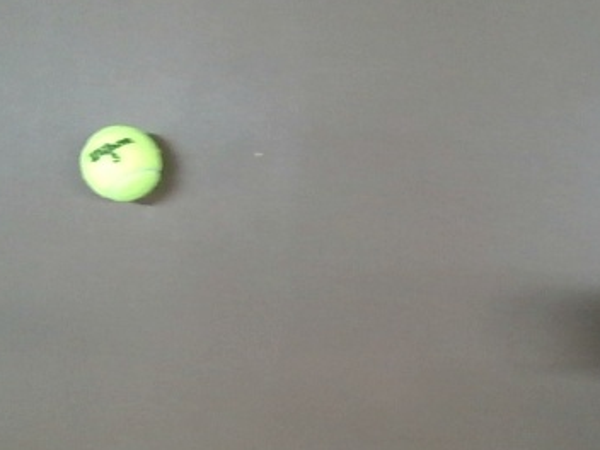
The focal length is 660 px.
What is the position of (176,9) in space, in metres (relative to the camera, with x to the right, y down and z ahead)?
(-0.116, -0.203, 0.637)

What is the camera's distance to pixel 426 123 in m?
0.61

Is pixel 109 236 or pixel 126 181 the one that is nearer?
pixel 126 181

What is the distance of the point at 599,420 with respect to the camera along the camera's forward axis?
60.5cm

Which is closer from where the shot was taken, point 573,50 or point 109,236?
point 573,50

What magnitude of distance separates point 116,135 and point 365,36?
24.4cm

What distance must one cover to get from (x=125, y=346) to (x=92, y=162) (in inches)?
7.34

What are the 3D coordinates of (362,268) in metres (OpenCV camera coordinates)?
(0.059, 0.042, 0.626)

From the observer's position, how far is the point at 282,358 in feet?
2.09

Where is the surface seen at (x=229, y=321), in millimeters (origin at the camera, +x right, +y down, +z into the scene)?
(-69, 94, 643)

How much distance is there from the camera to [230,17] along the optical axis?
24.86 inches

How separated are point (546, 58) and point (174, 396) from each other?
477 mm

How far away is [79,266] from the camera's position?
25.95 inches

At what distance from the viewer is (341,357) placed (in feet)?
2.07

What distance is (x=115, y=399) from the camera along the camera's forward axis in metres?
0.66

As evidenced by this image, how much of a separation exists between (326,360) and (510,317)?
179 mm

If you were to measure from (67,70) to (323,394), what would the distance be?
399 mm

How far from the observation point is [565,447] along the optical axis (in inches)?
23.98

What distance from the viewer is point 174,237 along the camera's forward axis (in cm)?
64.7

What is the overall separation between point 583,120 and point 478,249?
0.15m

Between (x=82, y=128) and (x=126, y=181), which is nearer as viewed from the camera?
(x=126, y=181)
